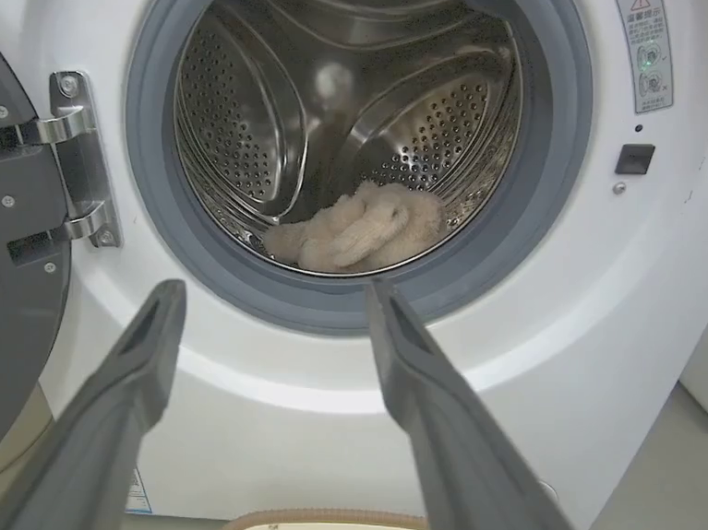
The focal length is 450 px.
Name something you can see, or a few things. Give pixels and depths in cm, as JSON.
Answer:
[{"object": "plush toy", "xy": [357, 236], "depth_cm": 50.1}]

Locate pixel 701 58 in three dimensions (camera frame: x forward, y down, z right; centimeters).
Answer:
(31.8, -13.4, 22.3)

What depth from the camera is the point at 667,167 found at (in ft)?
1.18

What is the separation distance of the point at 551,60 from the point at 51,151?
13.76 inches

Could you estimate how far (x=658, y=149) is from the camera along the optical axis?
13.99 inches

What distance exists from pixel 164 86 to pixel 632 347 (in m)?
0.44

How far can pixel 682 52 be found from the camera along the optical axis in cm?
32.2

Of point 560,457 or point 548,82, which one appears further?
point 560,457

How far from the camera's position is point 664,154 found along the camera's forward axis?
1.170 ft

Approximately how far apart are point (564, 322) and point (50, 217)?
42.3 cm

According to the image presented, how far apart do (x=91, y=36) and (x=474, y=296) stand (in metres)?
0.36

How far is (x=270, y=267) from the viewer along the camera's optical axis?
471mm

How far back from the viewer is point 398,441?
47.0cm

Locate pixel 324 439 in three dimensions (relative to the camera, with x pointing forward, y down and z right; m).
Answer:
(0.464, 0.180, -0.032)

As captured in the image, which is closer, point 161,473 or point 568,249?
point 568,249

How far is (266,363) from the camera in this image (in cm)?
43.8

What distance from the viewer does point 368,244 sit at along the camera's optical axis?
50.0 centimetres
